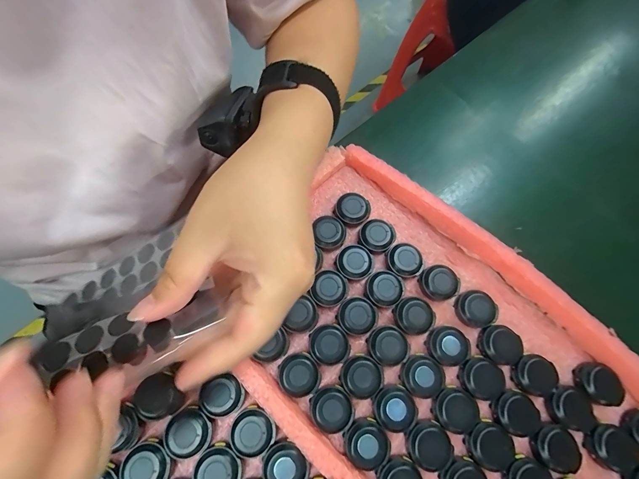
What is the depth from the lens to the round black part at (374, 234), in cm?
25.9
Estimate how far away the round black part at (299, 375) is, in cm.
22.1
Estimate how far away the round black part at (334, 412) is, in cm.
21.5
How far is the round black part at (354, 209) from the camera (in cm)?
26.6
